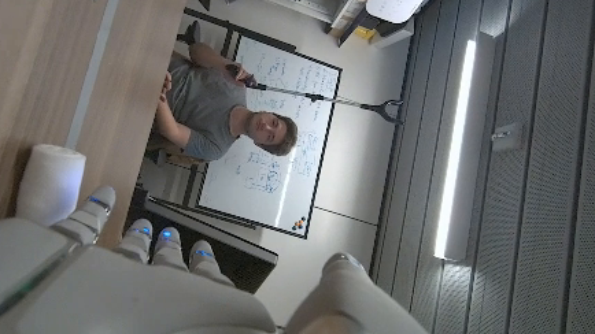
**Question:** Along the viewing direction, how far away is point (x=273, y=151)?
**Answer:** approx. 1.66 meters

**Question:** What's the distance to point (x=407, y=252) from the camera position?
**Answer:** approx. 2.19 meters

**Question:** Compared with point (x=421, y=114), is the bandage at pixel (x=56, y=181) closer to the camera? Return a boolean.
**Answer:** true

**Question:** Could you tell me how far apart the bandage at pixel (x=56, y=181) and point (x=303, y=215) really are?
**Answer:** approx. 2.00 meters

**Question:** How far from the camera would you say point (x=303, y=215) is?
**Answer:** approx. 2.14 meters

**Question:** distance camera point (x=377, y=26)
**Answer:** approx. 2.78 meters

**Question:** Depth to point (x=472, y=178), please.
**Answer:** approx. 1.91 meters

